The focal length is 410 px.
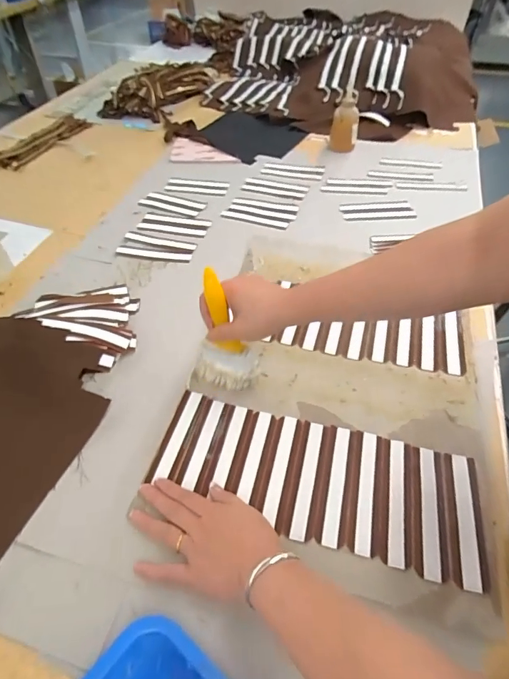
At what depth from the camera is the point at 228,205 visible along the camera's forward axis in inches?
34.24

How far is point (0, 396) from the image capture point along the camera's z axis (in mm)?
525

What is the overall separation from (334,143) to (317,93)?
0.259 metres

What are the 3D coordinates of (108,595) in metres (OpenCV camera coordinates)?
(-0.138, 0.240, 0.379)

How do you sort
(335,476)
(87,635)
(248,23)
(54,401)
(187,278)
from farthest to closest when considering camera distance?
(248,23)
(187,278)
(54,401)
(335,476)
(87,635)

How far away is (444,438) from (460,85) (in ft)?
3.934

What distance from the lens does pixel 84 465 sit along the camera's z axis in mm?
467

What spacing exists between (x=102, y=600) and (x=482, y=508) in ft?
1.290

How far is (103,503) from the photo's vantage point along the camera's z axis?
442 millimetres

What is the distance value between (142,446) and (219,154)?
78.9 cm

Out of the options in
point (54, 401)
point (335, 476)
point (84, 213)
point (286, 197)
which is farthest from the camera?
point (84, 213)

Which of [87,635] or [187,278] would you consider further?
[187,278]

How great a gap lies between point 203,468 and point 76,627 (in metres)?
0.187

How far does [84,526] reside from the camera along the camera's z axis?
42.4 cm

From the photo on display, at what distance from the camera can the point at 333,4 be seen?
1.740m

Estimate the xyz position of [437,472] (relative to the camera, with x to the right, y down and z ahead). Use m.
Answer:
(0.204, 0.150, 0.486)

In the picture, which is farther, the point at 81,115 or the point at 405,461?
the point at 81,115

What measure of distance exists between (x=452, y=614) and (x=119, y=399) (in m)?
0.413

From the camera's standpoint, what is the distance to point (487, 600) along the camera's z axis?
39.2cm

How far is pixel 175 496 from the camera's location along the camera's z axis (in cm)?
44.2

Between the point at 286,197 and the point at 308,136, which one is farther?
the point at 308,136

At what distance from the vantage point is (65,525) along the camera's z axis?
42.2 centimetres

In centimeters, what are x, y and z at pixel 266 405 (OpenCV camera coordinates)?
(1.4, 8.5, 54.1)
